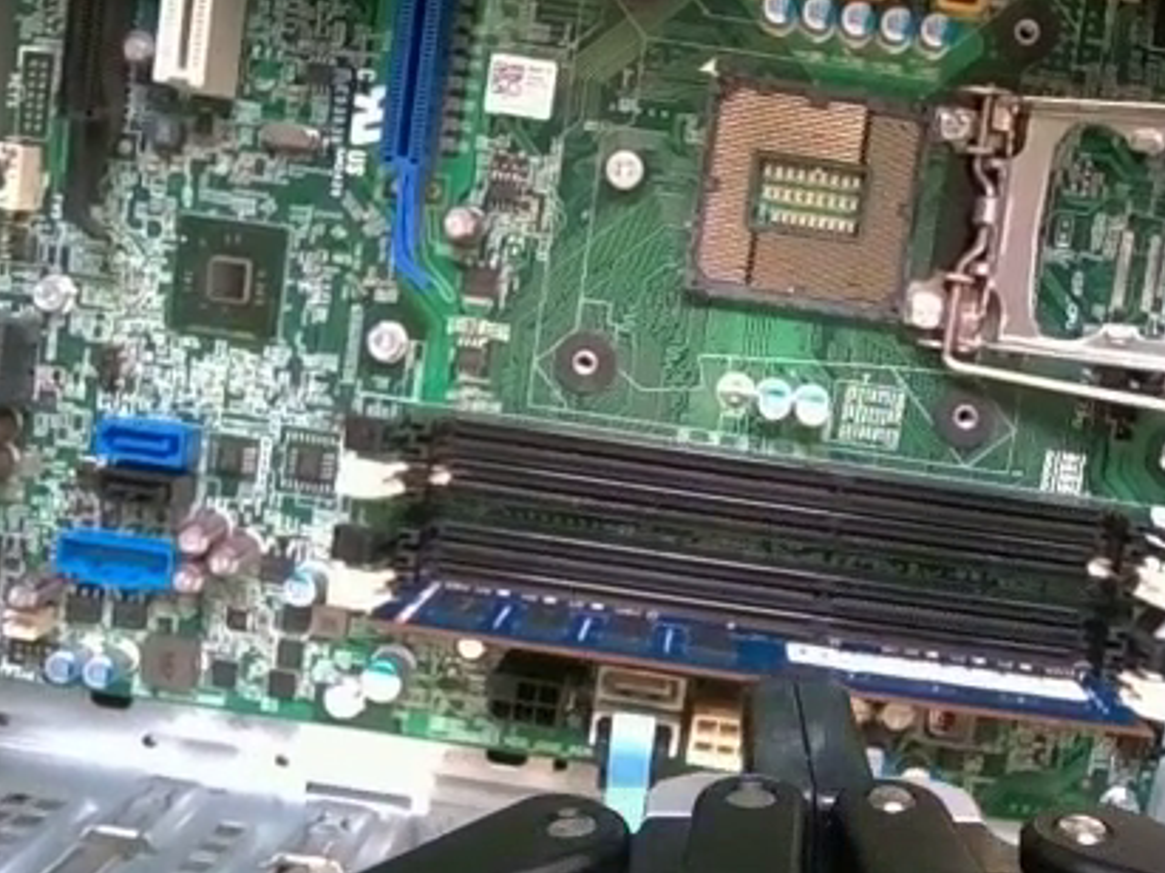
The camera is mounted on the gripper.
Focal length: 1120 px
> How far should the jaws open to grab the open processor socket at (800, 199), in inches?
roughly 1.6 in
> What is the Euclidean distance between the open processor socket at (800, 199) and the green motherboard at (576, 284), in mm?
About 47 mm, straight-line.
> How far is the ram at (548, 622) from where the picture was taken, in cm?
Depth: 20.5 cm.
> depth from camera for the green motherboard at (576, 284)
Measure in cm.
It's roughly 22.0 cm from the lens.
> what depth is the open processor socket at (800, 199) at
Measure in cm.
Around 21.7 cm.
